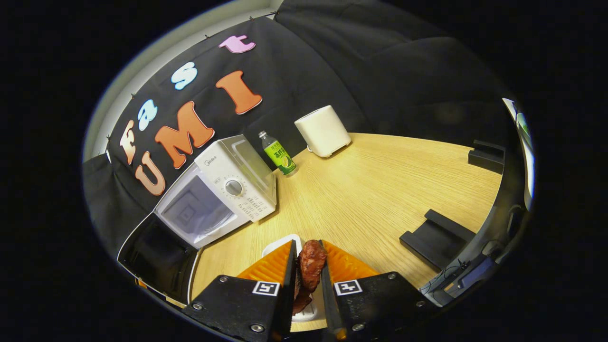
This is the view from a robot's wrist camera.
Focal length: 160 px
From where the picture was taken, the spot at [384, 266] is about 4.9 inches away.
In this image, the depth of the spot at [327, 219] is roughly 10.1 inches.
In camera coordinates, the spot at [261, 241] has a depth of 12.2 inches.
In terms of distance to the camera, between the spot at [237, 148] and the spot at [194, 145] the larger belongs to the spot at [194, 145].
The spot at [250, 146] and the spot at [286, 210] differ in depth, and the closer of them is the spot at [286, 210].
